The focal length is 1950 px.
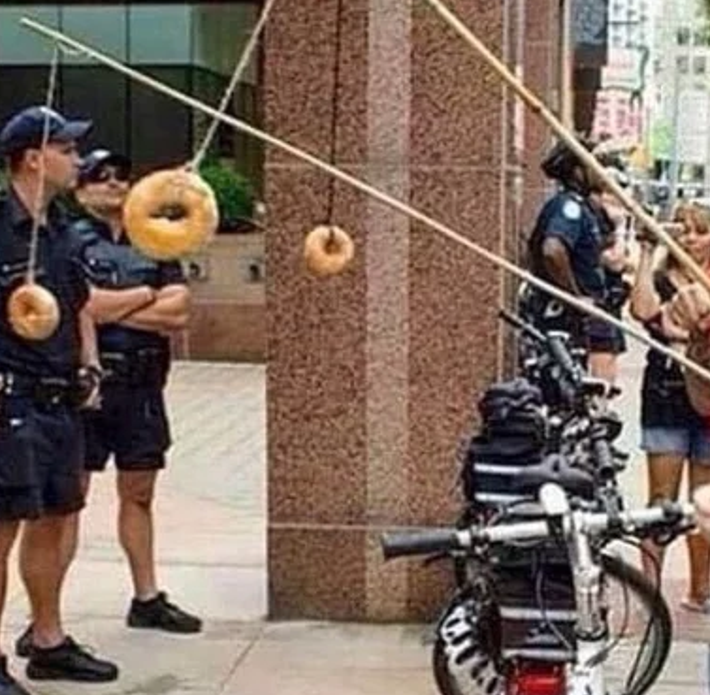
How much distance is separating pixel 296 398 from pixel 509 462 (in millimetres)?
1801

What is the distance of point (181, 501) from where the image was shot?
1052cm

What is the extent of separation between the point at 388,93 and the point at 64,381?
69.9 inches

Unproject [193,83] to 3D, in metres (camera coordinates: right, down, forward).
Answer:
(-1.85, -3.00, 22.43)

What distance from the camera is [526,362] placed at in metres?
7.33

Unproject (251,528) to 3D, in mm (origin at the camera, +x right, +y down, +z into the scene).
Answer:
(-512, 893, 9613)

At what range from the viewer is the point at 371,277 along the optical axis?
7.32 meters

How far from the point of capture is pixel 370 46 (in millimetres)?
7302

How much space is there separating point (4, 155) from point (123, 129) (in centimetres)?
1724

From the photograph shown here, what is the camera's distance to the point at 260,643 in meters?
7.11

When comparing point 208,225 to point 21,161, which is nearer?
point 208,225

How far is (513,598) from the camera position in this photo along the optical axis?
4966mm

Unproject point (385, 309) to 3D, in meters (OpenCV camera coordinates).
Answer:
(0.11, -0.14, 7.33)

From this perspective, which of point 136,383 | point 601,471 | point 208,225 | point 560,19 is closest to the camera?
point 208,225

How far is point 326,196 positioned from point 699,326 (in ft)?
11.8

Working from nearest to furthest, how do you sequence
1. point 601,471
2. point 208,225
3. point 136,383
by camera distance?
point 208,225 < point 601,471 < point 136,383

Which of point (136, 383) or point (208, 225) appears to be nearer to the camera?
point (208, 225)

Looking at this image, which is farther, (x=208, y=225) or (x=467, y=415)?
(x=467, y=415)

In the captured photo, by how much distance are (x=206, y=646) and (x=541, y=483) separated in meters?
2.76

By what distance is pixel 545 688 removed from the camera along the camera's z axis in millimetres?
4085

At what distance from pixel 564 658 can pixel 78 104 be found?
20063 mm

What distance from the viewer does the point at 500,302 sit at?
7377 mm

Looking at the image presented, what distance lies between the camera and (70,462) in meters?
6.43
